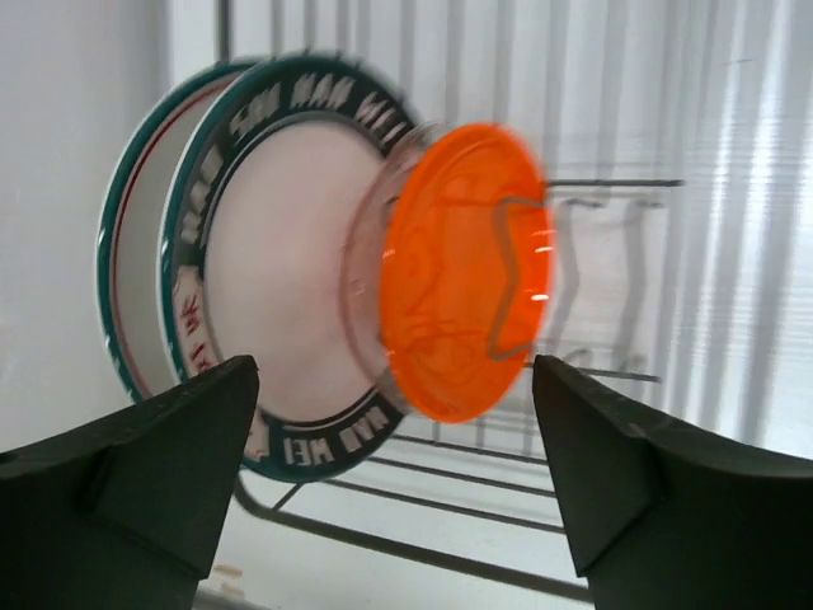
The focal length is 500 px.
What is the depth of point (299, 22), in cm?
35.1
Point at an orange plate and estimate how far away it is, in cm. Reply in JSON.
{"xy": [445, 286], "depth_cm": 22.8}
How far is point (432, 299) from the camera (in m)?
0.224
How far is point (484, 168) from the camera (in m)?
0.232
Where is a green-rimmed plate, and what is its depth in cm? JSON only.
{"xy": [283, 158], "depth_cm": 21.5}
